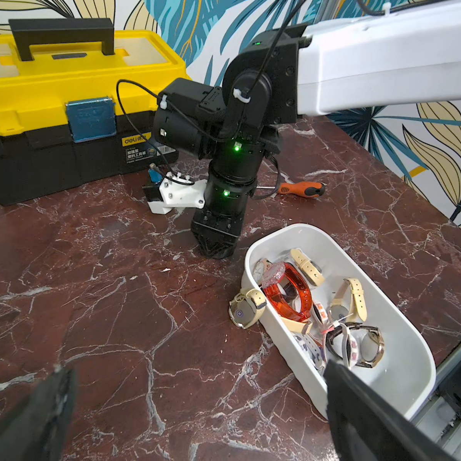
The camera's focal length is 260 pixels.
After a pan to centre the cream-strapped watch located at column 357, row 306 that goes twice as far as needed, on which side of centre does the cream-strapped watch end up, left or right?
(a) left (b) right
a
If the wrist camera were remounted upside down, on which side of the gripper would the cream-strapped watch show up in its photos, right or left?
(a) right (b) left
b
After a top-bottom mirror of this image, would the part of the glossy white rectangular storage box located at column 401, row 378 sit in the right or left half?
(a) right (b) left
a
